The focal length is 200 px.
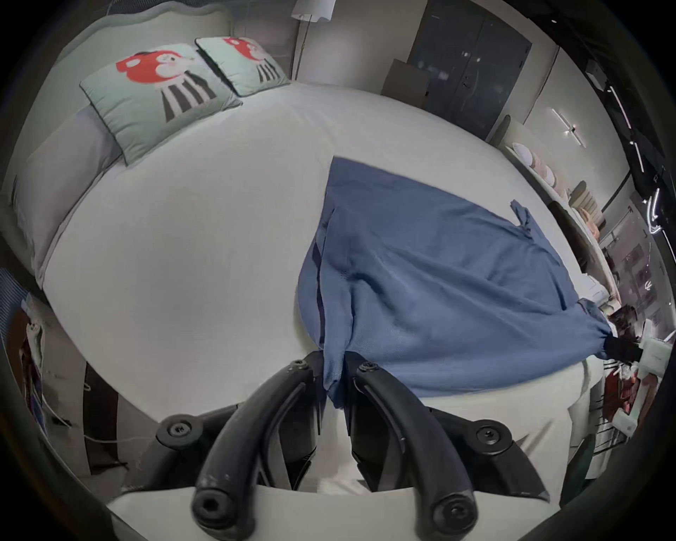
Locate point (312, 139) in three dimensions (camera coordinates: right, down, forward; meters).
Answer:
(-0.050, -0.253, 0.333)

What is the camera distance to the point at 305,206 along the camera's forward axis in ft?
0.752

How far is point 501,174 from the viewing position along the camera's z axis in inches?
22.33

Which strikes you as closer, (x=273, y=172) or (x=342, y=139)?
(x=273, y=172)

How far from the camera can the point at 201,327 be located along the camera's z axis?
141mm

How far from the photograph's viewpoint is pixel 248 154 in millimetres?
276

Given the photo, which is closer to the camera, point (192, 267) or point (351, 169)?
point (192, 267)

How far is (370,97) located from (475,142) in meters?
0.622

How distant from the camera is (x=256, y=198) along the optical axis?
0.734ft

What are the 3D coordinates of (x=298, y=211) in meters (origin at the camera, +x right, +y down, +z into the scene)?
(-0.047, -0.068, 0.223)

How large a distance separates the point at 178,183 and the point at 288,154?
7.21 inches

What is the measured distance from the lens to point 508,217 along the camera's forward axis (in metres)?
0.356

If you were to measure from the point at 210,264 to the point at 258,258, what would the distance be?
5.0cm

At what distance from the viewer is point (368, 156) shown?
331 mm

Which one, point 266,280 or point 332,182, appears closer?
point 266,280

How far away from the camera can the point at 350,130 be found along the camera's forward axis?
1.301 feet

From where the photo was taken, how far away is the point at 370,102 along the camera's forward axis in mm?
674

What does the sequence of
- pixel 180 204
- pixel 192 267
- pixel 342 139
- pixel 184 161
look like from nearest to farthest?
pixel 192 267 → pixel 180 204 → pixel 184 161 → pixel 342 139

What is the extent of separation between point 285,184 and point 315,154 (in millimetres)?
104

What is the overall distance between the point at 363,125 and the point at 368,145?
0.142 meters

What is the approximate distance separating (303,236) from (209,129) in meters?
0.410

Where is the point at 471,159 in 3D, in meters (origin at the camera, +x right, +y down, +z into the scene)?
(0.455, -0.378, 0.518)

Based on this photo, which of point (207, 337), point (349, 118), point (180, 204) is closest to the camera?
point (207, 337)
